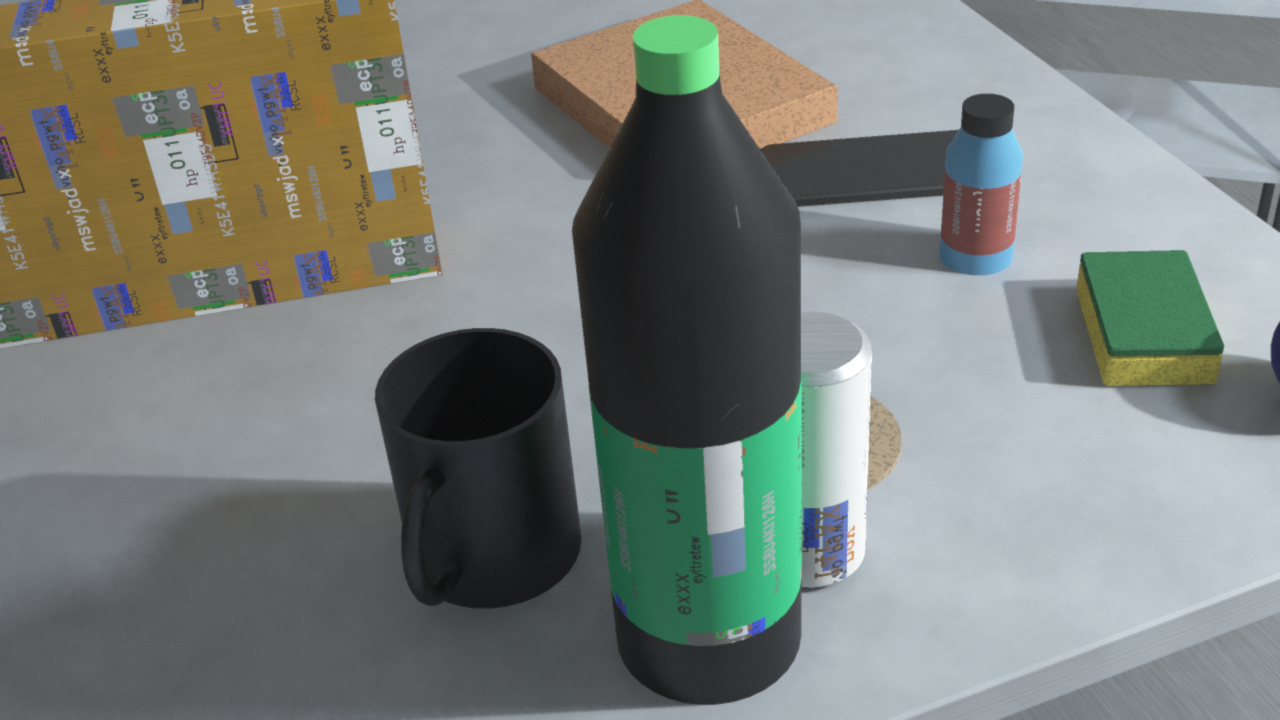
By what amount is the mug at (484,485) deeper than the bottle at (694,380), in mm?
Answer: 122 mm
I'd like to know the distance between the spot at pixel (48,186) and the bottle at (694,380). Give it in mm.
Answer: 492 mm
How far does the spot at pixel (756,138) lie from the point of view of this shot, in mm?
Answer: 1076 mm
